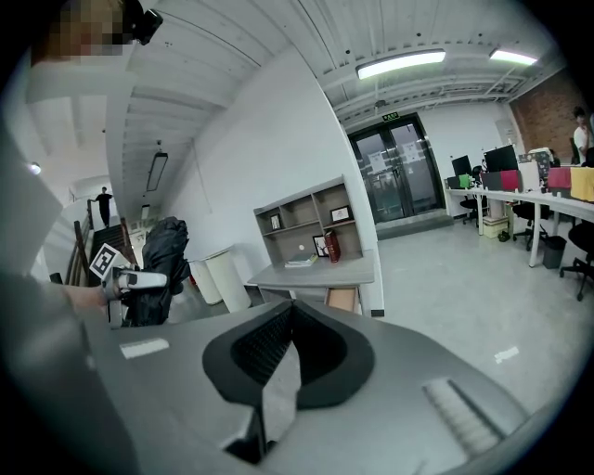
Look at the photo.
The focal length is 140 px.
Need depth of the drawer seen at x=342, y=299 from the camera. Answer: 81 centimeters
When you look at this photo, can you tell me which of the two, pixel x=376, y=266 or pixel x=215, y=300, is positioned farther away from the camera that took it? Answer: pixel x=215, y=300
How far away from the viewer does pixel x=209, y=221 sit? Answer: 205 centimeters
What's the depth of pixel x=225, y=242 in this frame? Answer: 196 centimeters
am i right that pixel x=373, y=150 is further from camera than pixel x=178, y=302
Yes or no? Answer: yes
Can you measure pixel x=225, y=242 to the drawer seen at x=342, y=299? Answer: 178 centimeters
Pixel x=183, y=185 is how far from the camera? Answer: 227 centimeters
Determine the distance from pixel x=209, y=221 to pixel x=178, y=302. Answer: 186 centimeters
